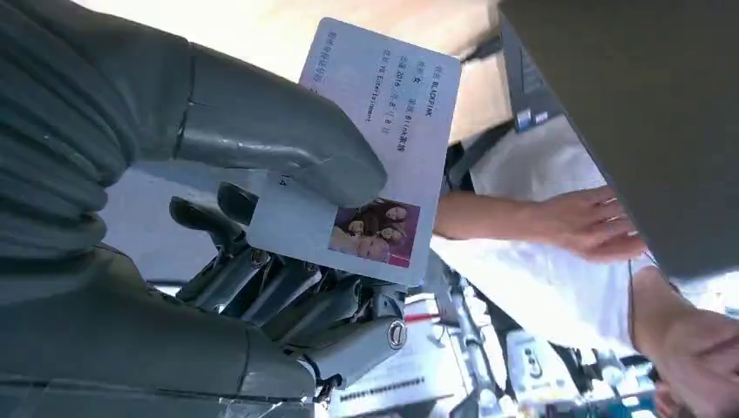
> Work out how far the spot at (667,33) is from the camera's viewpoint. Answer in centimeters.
approx. 22.9 cm
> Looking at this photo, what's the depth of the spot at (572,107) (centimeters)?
approx. 23.6 cm
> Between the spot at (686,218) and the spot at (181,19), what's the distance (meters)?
approx. 0.329 m
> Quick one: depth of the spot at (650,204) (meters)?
approx. 0.189 m
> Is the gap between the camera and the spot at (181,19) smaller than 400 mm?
yes
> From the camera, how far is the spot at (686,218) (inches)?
approx. 7.1 in
